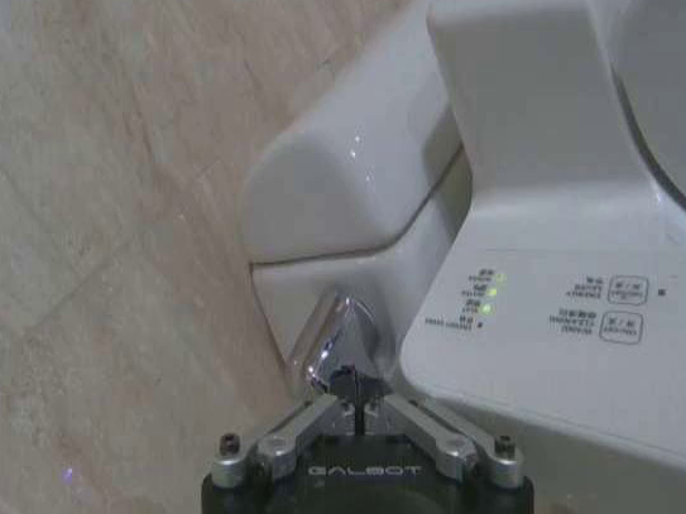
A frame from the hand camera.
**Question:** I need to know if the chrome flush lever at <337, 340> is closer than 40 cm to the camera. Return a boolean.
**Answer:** true

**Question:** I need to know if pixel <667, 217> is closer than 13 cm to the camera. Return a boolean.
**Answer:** false

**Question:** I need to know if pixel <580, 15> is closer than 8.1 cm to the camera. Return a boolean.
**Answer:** false

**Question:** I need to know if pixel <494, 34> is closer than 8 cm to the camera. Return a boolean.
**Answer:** false

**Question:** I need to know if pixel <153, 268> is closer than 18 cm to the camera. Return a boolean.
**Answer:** false

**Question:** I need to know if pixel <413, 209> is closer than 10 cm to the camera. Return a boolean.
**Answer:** false

